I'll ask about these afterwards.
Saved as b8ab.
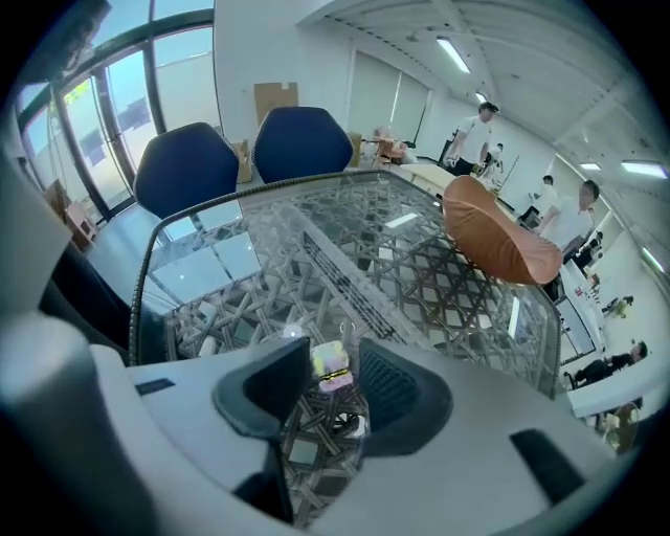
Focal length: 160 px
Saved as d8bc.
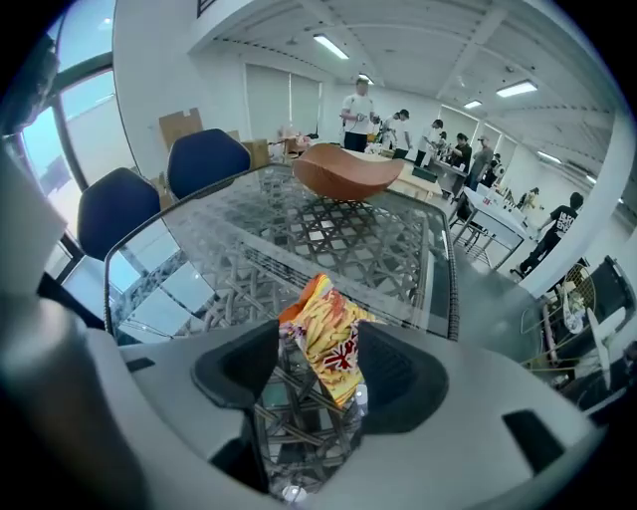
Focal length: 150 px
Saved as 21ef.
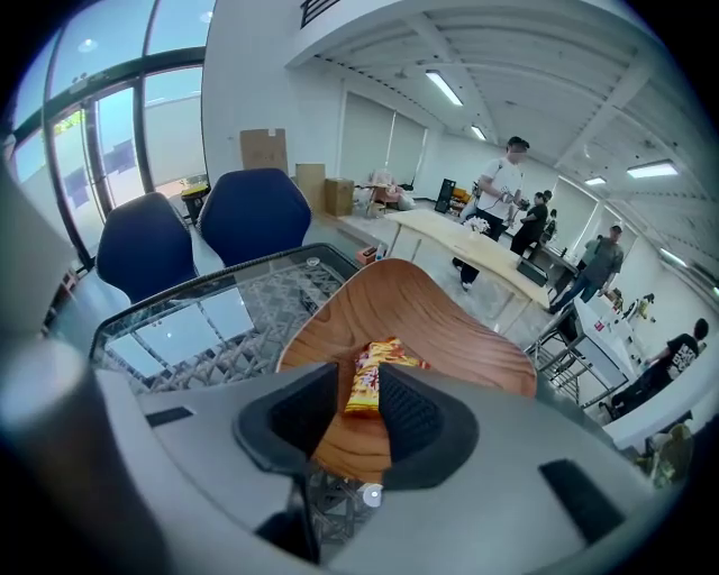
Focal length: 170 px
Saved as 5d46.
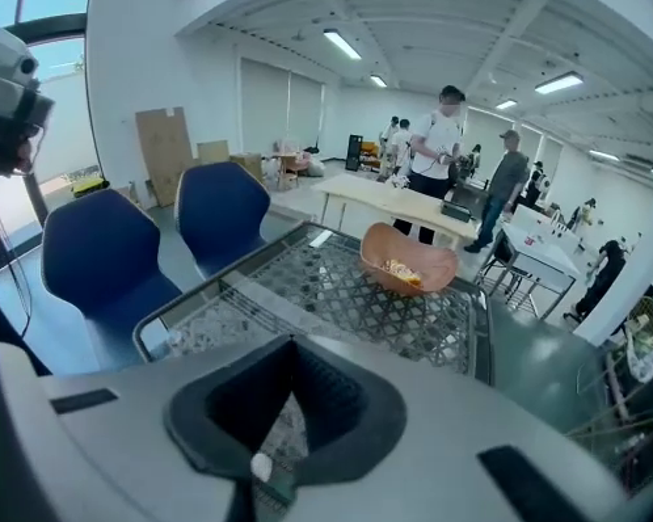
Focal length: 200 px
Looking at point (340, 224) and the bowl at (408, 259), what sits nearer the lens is the bowl at (408, 259).
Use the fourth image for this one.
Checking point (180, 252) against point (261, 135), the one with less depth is point (180, 252).
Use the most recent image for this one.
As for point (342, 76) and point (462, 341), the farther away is point (342, 76).
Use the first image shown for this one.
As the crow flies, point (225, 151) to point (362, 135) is three hundred eighty-eight centimetres.
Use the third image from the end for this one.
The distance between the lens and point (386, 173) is thirty centimetres.
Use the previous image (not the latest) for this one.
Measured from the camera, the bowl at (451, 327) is twenty centimetres away.
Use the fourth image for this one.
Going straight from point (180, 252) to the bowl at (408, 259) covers one hundred ninety-three centimetres.
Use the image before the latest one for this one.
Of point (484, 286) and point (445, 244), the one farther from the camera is point (484, 286).
